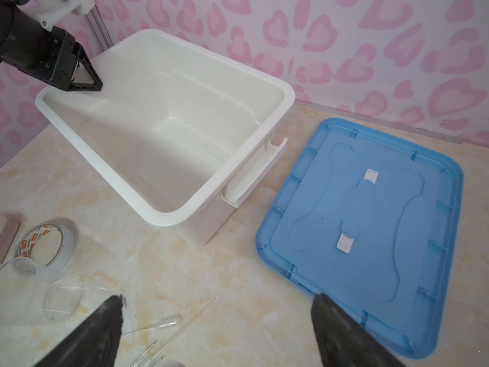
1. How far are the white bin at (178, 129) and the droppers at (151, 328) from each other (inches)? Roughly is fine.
14
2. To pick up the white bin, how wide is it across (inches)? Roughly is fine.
9
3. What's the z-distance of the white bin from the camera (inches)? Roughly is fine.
18
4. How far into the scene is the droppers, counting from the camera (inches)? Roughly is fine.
12
